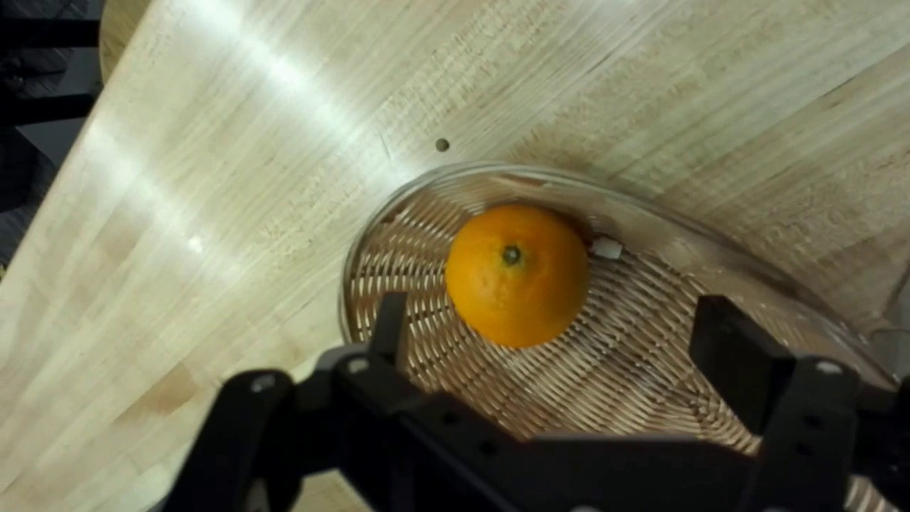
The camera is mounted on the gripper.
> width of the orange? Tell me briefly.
About 5.7 centimeters, judging by the image.
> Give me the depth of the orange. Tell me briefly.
Estimated at 19.2 centimeters.
